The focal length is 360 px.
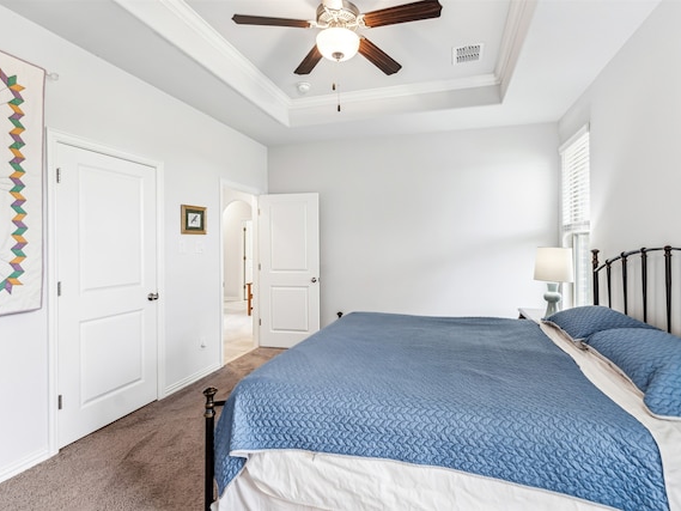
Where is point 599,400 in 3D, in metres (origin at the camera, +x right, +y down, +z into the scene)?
(0.95, 0.53, 1.32)

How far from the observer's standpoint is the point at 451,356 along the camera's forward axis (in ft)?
6.32

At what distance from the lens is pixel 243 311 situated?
305 inches

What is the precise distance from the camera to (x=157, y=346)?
322 centimetres

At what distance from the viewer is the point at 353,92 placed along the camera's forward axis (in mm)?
3833

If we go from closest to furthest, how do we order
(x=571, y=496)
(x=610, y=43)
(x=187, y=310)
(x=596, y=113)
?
(x=571, y=496) → (x=610, y=43) → (x=596, y=113) → (x=187, y=310)

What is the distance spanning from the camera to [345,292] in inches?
186

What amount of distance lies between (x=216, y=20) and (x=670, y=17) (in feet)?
9.09

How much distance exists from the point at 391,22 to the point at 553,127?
9.09 ft

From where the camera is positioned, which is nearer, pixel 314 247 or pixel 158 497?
pixel 158 497

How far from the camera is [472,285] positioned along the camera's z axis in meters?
4.25

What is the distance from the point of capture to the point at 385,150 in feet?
14.9

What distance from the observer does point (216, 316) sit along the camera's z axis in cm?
401

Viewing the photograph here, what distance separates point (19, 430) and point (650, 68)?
4.26 meters

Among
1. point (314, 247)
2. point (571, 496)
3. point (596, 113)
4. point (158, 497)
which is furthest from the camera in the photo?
point (314, 247)

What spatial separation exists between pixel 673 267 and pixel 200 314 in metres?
3.74

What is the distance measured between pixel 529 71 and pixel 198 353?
391 cm

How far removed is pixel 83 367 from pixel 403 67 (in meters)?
3.55

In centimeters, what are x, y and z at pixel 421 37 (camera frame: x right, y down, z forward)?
(64, -170, 284)

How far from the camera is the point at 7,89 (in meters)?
2.10

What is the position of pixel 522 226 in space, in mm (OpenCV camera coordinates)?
(2071, -326, 4109)

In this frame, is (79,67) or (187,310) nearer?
(79,67)

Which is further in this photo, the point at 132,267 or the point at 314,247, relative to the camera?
the point at 314,247
